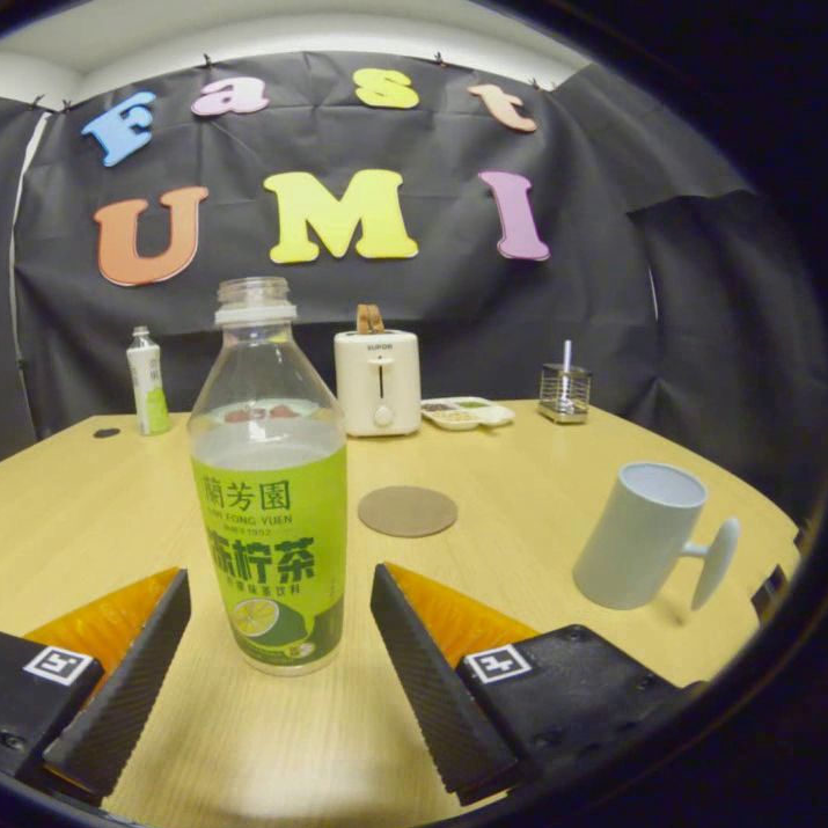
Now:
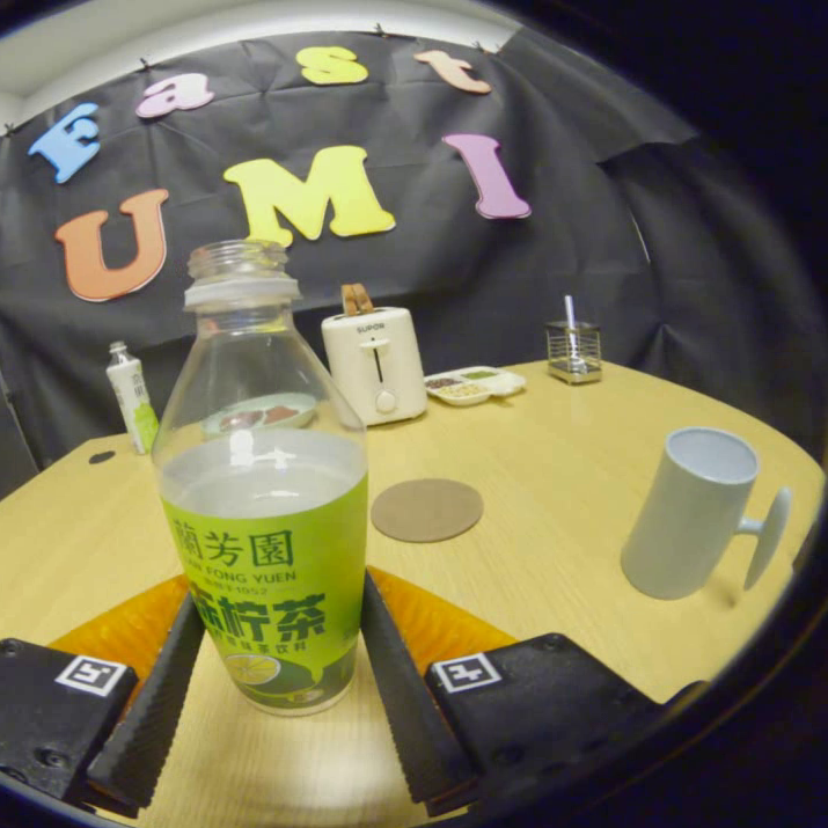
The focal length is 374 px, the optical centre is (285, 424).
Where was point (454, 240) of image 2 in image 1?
[471, 274]
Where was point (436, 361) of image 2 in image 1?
[434, 388]
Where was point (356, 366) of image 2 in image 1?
[360, 380]
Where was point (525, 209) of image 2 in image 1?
[544, 252]
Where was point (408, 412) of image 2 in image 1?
[402, 429]
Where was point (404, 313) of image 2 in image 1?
[412, 337]
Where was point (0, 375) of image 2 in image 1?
[16, 342]
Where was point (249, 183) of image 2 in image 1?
[286, 194]
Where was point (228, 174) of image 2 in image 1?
[268, 182]
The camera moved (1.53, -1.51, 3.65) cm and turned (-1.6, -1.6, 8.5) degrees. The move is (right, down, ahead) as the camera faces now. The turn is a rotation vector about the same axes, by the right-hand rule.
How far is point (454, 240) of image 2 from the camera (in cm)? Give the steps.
Match in image 1: (471, 274)
Lens distortion: too large to triangulate
Depth by eye ≈ 64.0 cm
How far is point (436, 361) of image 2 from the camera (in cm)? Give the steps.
Match in image 1: (434, 388)
Lens distortion: too large to triangulate
Depth by eye ≈ 73.1 cm
